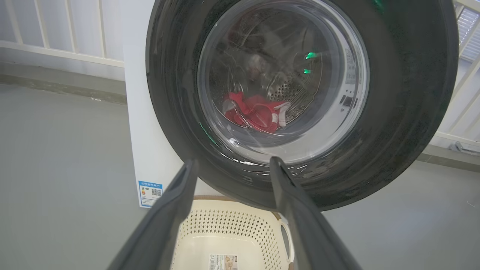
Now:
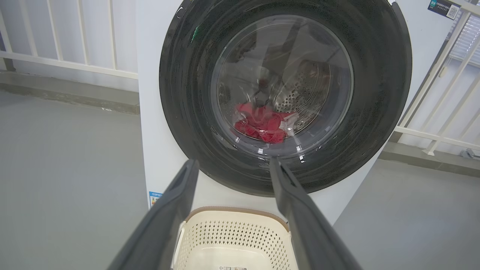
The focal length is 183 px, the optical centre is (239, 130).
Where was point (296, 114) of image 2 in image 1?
[287, 104]
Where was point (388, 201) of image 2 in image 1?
[377, 191]
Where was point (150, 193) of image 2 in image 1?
[140, 182]
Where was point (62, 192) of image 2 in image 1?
[52, 184]
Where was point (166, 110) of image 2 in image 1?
[153, 100]
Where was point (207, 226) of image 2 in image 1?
[198, 215]
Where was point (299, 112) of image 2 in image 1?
[290, 102]
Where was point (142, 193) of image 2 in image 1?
[133, 184]
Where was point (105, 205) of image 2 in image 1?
[96, 196]
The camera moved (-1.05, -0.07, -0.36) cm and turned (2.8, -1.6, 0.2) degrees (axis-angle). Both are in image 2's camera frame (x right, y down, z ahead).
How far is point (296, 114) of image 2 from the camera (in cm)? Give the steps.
Match in image 1: (287, 104)
Lens distortion: small
Corrected for the turn = (287, 104) rotated by (-2.8, 1.6, -0.2) degrees = (292, 113)
Disparity in x = 292 - 296 = -4 px, too small to triangulate
Depth ≈ 46.4 cm
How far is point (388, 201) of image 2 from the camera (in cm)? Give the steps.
Match in image 1: (377, 191)
Lens distortion: small
Corrected for the turn = (377, 191) rotated by (-2.8, 1.6, -0.2) degrees = (388, 202)
Disparity in y = 202 - 201 = 1 px, too small to triangulate
Depth ≈ 84.8 cm
